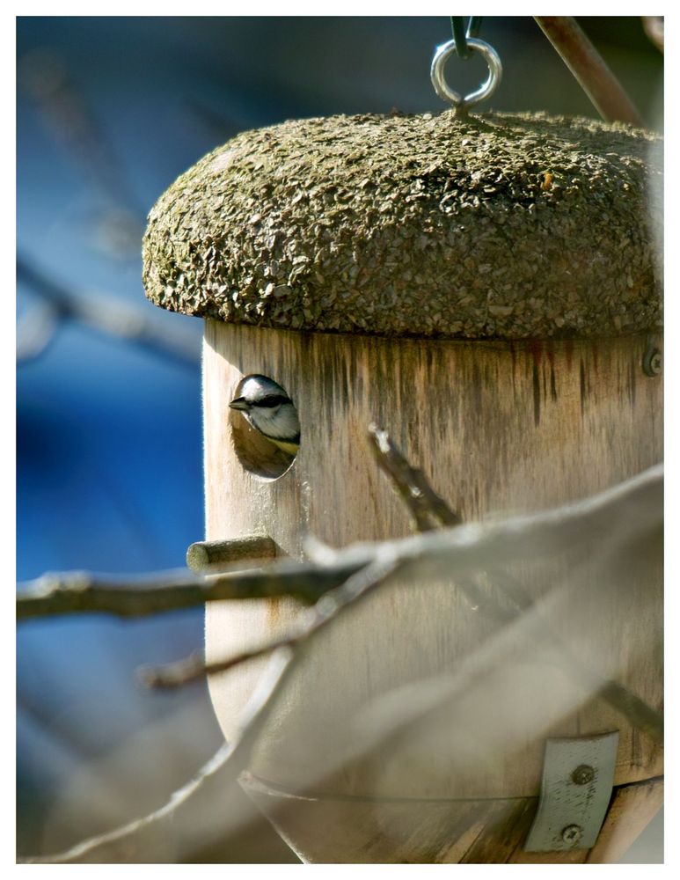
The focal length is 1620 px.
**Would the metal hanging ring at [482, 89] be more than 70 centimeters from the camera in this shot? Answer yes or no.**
no

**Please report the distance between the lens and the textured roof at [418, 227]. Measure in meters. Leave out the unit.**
0.511

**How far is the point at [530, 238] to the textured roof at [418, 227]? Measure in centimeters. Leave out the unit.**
3.6

